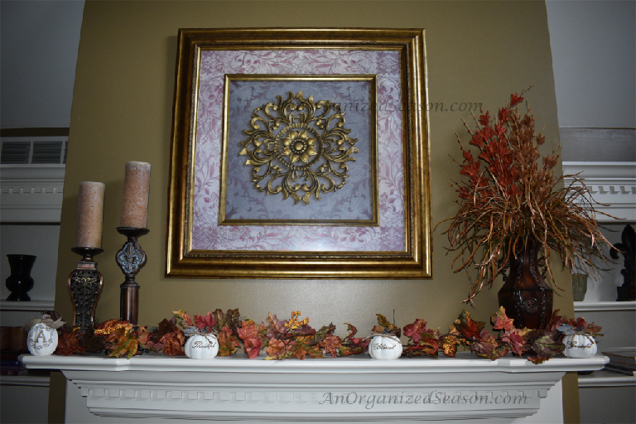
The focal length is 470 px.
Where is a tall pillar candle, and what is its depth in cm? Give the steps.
Position in the image: (136, 195)
Opposite edges: (133, 227), (138, 162)
Apparent size = sqrt((138 - 133)**2 + (227 - 162)**2) = 65 px
Actual size ~ 19.4 cm
Depth = focal length * actual size / apparent size = 470 * 19.4 / 65 = 140.3 cm
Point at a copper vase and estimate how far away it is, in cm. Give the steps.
Position in the image: (527, 289)
Opposite edges: (522, 245), (529, 328)
Apparent size = sqrt((529 - 522)**2 + (328 - 245)**2) = 83 px
Actual size ~ 23.8 cm
Depth = focal length * actual size / apparent size = 470 * 23.8 / 83 = 134.8 cm
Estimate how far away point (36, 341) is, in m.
1.283
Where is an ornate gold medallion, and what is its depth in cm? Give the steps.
Position in the image: (298, 147)
Opposite edges: (241, 142), (357, 151)
Apparent size = sqrt((357 - 241)**2 + (151 - 142)**2) = 116 px
Actual size ~ 39.0 cm
Depth = focal length * actual size / apparent size = 470 * 39.0 / 116 = 158.0 cm
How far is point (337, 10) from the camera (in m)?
1.684
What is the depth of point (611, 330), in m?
2.014
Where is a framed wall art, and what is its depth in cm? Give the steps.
Position in the image: (300, 156)
Opposite edges: (171, 171), (426, 141)
Apparent size = sqrt((426 - 171)**2 + (171 - 141)**2) = 257 px
Actual size ~ 86.1 cm
Depth = focal length * actual size / apparent size = 470 * 86.1 / 257 = 157.5 cm
